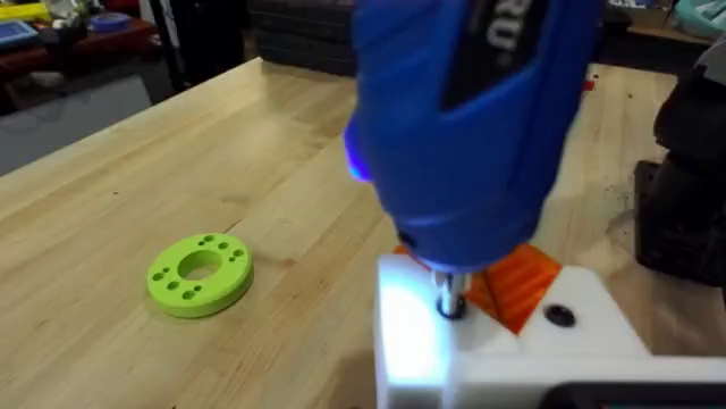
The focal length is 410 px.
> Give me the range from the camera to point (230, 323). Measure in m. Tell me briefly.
Close to 0.345 m.
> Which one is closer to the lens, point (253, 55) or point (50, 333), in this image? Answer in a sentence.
I'd say point (50, 333).
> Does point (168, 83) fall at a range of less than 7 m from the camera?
Yes
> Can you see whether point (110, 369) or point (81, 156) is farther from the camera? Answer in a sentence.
Point (81, 156) is the more distant one.
